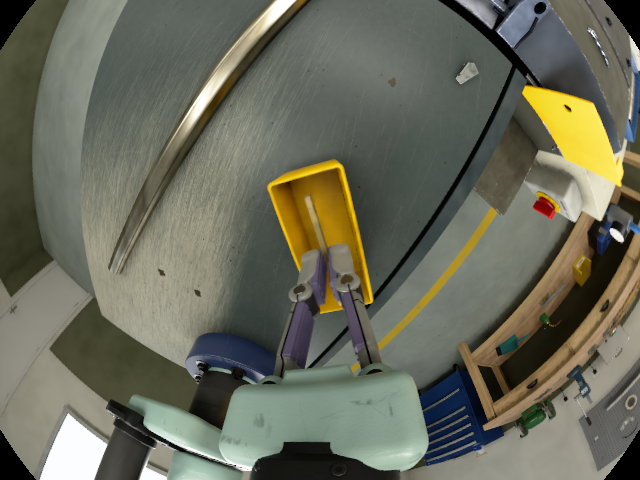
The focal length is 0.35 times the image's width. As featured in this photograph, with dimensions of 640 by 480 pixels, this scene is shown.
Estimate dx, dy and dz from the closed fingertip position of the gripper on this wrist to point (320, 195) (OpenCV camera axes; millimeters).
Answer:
(-4, -59, 73)

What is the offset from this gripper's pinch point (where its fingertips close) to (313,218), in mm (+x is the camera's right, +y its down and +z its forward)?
(-8, -31, -1)

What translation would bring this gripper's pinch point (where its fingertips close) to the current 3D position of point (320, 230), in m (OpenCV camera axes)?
(-0.004, -0.024, 0.003)

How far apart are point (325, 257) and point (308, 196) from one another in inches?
1.57

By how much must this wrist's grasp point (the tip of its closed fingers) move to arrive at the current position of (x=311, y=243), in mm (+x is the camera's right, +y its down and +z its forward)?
(-13, -15, 96)

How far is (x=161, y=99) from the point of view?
0.517 feet

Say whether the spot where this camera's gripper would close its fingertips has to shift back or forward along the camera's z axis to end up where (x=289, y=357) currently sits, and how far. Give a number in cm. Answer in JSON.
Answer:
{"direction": "back", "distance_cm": 5.5}

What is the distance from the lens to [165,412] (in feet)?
0.468

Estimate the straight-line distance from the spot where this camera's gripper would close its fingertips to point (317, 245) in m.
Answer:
0.097

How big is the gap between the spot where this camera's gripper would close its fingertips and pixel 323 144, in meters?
0.115

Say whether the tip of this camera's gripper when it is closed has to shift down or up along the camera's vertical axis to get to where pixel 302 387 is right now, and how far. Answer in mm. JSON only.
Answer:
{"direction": "down", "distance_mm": 21}

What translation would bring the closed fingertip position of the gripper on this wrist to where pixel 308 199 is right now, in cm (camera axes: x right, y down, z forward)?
(-1.1, -4.1, -0.6)

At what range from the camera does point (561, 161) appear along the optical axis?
0.216 metres

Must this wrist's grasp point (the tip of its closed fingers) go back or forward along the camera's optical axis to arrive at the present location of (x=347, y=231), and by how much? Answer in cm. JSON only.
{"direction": "forward", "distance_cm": 8.8}

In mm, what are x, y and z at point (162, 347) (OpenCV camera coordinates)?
(-328, 224, 348)

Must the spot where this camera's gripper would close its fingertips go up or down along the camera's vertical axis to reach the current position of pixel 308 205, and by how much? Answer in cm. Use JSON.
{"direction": "up", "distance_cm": 3.8}

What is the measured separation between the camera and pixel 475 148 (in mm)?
177

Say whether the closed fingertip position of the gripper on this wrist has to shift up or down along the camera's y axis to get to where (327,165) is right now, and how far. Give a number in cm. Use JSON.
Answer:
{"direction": "up", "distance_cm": 6.9}
